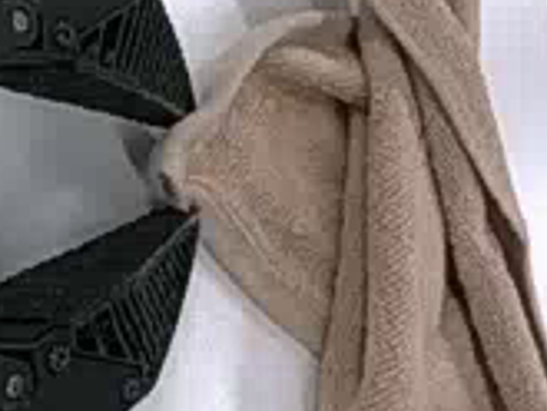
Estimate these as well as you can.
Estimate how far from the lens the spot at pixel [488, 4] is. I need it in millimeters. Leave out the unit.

391

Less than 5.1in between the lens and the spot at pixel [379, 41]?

no

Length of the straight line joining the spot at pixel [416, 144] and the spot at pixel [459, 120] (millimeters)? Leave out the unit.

18

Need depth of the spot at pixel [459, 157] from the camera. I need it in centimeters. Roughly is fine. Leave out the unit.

25

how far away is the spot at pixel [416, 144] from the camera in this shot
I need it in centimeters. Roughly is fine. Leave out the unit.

25

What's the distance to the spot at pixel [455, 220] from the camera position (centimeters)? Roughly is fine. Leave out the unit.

25

